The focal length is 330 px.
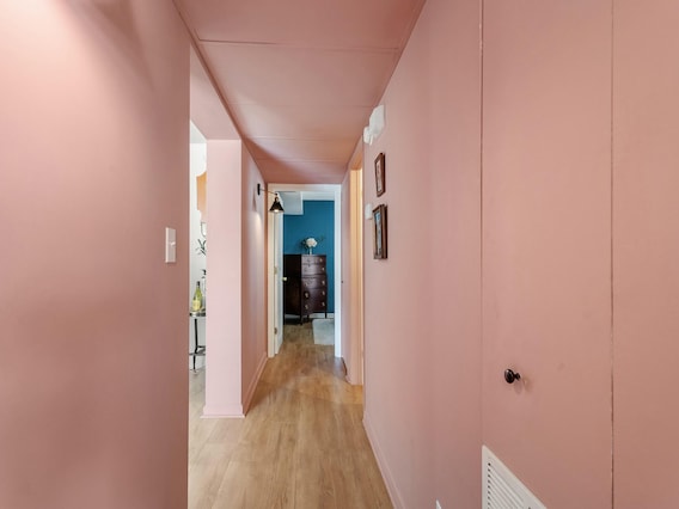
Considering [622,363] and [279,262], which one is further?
[279,262]

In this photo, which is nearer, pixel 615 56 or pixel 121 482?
pixel 615 56

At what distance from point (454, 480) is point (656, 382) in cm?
79

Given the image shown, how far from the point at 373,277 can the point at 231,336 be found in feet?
4.16

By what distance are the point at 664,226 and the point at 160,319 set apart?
128cm

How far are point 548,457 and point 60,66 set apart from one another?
1.26 m

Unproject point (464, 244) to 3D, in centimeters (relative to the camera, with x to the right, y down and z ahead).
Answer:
(37, -3, 99)

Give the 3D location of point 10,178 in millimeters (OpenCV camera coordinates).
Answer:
(-576, -133, 546)

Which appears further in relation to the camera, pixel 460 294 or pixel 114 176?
pixel 460 294

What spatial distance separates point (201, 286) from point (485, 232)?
3750 mm

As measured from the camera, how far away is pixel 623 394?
20.1 inches

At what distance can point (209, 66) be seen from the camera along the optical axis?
167cm

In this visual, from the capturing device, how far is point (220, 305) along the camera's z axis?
2.60 m

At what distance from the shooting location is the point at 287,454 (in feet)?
7.05

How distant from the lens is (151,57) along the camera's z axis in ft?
3.43

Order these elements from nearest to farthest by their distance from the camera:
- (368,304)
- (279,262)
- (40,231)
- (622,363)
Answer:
1. (622,363)
2. (40,231)
3. (368,304)
4. (279,262)

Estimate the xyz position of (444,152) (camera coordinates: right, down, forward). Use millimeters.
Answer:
(350, -345, 1128)

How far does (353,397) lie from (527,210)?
9.12 feet

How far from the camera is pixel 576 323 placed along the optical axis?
59 cm

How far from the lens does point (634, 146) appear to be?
0.49m

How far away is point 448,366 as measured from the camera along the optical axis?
1.10 meters

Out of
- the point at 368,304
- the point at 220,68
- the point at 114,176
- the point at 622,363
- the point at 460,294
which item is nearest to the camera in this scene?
the point at 622,363

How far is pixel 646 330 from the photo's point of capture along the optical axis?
48cm
